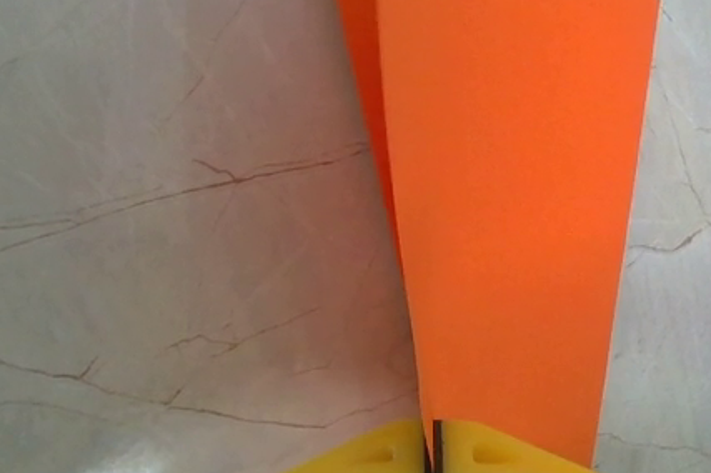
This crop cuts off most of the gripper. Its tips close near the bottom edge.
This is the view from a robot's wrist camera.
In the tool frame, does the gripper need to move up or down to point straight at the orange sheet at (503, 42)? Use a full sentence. In the gripper's own frame, the vertical direction toward the orange sheet at (503, 42) is up.
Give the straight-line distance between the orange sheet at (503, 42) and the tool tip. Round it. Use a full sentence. Right now, the orange sheet at (503, 42) is 3 in from the gripper tips.
